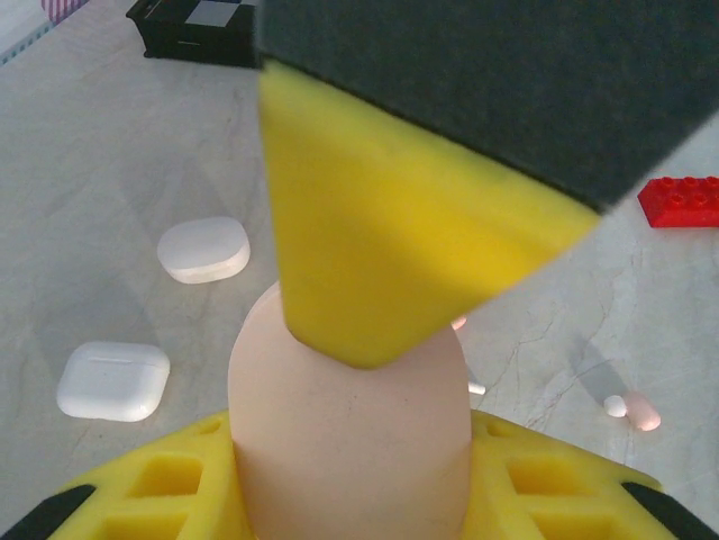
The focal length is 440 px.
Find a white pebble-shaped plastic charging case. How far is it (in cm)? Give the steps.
Position in the image: (114, 381)
Edges: (62, 377), (164, 385)
Size in the image = sqrt((164 - 62)^2 + (385 - 377)^2) = 102 px
Physical size: about 5.7 cm
Distance = focal length * physical size / size in the image = 440 * 5.7 / 102 = 24.6 cm
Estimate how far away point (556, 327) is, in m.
0.28
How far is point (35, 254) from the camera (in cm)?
32.0
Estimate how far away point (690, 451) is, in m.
0.24
